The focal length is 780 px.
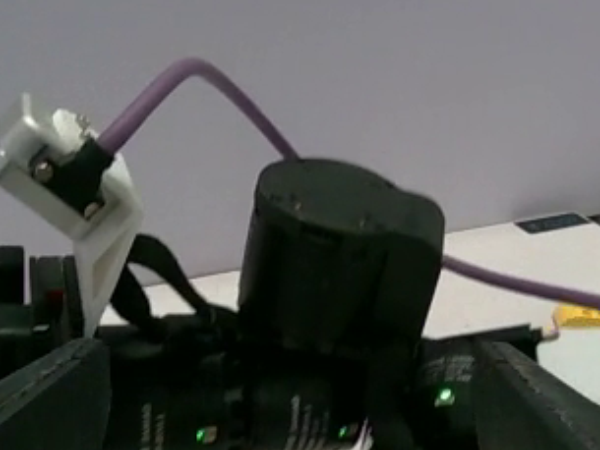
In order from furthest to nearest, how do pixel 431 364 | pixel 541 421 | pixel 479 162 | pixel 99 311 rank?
1. pixel 479 162
2. pixel 431 364
3. pixel 99 311
4. pixel 541 421

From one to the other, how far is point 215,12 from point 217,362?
48.2 cm

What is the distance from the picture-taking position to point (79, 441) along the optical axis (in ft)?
0.43

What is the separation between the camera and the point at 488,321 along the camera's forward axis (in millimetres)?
779

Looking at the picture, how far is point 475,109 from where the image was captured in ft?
2.92

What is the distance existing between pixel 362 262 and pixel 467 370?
77 mm

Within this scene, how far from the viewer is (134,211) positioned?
0.25m

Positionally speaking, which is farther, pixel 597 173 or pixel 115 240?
pixel 597 173

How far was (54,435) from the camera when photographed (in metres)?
0.12

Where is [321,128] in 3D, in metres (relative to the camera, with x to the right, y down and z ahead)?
(0.023, -0.098, 0.806)

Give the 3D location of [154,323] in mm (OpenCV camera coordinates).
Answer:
(-54, 37, 289)

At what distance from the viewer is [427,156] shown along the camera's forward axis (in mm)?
889

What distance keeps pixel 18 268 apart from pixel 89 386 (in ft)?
0.52

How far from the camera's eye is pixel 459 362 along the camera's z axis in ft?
1.00

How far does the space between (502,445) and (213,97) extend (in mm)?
643

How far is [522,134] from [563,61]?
96 mm

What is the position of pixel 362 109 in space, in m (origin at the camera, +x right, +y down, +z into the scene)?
(0.067, -0.121, 0.820)

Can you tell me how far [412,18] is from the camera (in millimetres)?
799

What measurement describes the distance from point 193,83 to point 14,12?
0.542ft

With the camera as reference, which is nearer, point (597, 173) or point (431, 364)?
point (431, 364)

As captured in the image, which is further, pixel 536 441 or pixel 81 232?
pixel 81 232

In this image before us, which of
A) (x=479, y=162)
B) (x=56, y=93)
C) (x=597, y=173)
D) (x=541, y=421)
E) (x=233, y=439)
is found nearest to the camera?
(x=541, y=421)

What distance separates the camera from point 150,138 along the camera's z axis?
726mm
